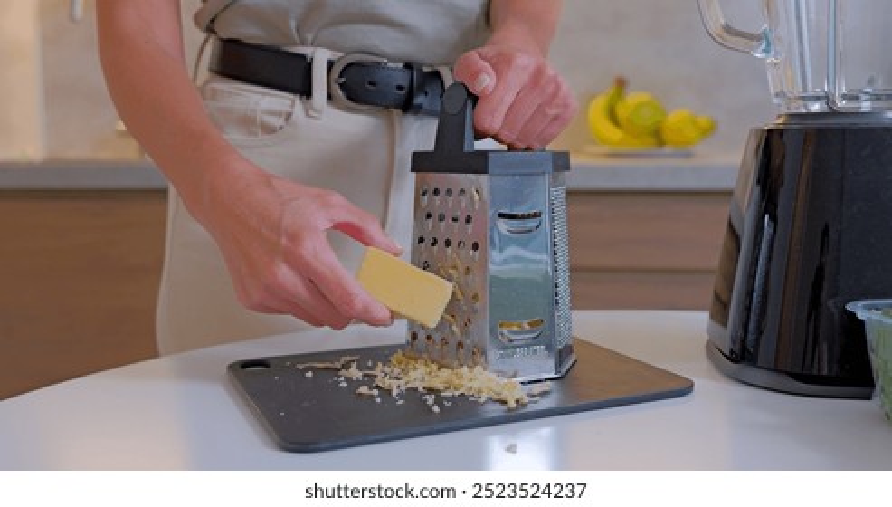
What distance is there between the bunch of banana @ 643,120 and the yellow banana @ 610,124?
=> 9 centimeters
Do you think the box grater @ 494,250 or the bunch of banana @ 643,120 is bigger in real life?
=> the box grater
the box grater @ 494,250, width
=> 11 centimeters
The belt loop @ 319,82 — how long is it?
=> 6 centimeters
